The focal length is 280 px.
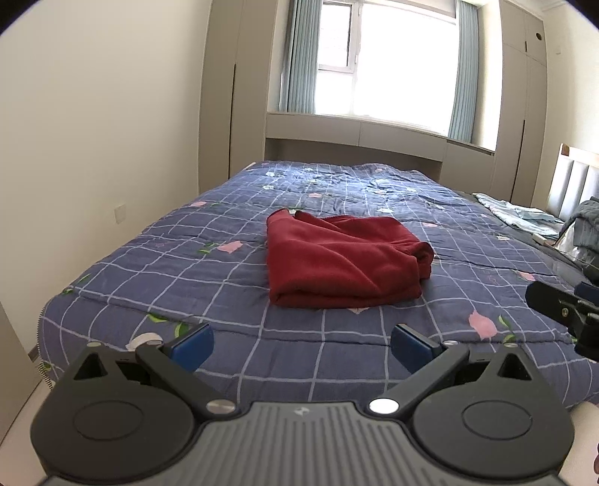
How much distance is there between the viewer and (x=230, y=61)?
66.29 inches

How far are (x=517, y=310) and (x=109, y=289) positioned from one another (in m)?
0.596

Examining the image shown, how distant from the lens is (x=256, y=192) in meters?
0.822

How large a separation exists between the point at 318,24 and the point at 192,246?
2.537 meters

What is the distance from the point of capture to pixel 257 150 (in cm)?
199.1

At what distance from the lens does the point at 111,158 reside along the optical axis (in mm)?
1090

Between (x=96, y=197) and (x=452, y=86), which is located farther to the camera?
(x=452, y=86)

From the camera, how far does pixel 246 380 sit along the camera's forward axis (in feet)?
0.781

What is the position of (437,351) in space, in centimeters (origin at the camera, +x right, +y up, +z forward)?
(5.3, -3.6, 9.5)

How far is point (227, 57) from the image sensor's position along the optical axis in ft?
5.483

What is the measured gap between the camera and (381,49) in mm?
2039

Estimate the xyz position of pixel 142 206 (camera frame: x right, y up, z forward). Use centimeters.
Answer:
(-95.3, 31.1, 143.5)

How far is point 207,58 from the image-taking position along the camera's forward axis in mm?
1673

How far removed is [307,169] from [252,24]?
1.449 m

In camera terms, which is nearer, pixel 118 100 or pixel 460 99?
pixel 118 100

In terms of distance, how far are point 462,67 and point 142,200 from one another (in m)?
2.883

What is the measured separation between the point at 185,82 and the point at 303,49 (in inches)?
44.03

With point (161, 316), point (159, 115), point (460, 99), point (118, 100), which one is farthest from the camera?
point (460, 99)

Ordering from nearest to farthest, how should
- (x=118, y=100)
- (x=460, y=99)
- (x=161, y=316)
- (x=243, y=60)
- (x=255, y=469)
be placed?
1. (x=255, y=469)
2. (x=161, y=316)
3. (x=118, y=100)
4. (x=243, y=60)
5. (x=460, y=99)

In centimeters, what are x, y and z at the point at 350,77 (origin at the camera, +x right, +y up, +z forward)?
(45.3, 171.6, 220.2)

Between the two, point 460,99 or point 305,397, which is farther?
point 460,99

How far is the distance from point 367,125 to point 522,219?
1.281 m

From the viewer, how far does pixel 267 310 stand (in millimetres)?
320
